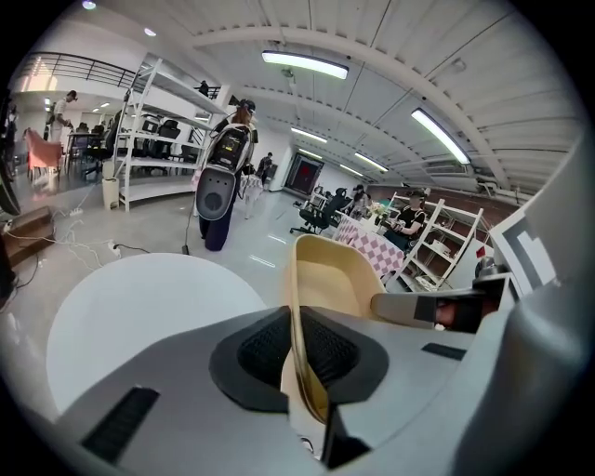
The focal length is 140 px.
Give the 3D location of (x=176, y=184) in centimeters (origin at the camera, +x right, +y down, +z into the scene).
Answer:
(-215.7, -105.5, 207.4)

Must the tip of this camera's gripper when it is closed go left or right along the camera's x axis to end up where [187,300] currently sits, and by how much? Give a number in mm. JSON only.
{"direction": "left", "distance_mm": 248}

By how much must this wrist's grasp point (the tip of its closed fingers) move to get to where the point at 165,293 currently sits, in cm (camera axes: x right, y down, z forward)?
(-29.9, 6.9, 13.8)

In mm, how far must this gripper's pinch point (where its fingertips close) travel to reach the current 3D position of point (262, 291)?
1171

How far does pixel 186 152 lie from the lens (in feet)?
7.964

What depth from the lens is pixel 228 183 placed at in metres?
1.003

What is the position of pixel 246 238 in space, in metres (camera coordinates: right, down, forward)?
(-0.614, -0.031, 1.868)

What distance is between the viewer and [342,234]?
1.509 meters

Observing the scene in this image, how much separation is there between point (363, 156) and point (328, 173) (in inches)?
64.67

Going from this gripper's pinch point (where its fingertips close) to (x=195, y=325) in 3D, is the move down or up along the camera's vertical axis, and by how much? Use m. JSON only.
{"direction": "down", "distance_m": 0.122}

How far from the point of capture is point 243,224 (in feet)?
7.250

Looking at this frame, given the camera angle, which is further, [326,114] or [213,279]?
[326,114]

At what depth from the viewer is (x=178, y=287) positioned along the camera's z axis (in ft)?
0.908

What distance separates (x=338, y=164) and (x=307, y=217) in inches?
151.88

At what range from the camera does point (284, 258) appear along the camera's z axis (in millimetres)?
1766

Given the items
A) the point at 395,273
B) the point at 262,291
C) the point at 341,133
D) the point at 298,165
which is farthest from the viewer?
the point at 298,165

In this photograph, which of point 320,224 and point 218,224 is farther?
point 320,224

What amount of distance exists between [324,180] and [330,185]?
28.8cm

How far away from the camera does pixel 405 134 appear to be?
6.595 feet

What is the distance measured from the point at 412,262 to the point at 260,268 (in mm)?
3205

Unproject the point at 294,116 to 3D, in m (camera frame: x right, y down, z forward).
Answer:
(0.083, -3.758, 3.404)

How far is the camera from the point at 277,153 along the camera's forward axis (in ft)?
15.802

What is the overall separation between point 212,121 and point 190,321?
378.0cm

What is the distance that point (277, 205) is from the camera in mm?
4102

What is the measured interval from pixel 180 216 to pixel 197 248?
32.65 inches

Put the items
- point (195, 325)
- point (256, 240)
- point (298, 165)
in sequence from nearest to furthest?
1. point (195, 325)
2. point (256, 240)
3. point (298, 165)

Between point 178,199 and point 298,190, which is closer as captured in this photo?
point 178,199
